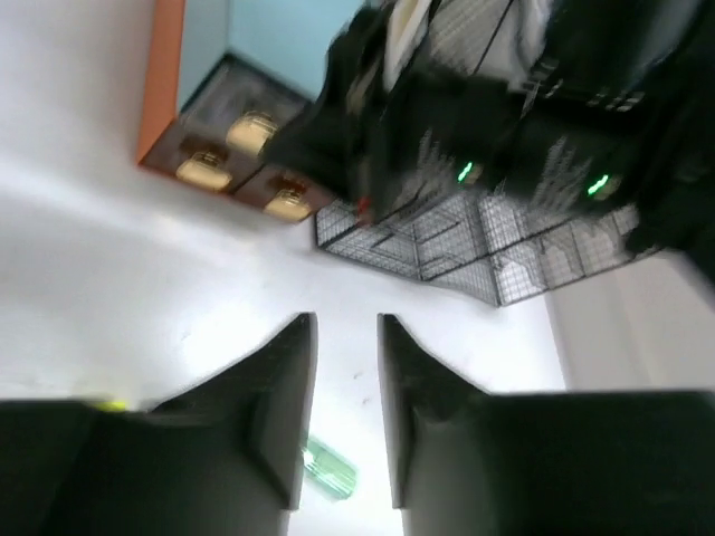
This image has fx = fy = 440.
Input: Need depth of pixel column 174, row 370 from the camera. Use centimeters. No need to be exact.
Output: Roughly 31 centimeters from the viewpoint.
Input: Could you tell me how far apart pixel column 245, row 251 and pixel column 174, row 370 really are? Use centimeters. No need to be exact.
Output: roughly 12 centimeters
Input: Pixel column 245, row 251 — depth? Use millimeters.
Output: Close to 394 millimeters.
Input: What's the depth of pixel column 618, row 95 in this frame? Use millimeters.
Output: I'd say 174 millimeters.
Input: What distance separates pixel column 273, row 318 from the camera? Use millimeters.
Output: It's roughly 390 millimeters from the lens.
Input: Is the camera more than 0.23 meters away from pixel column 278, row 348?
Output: nope
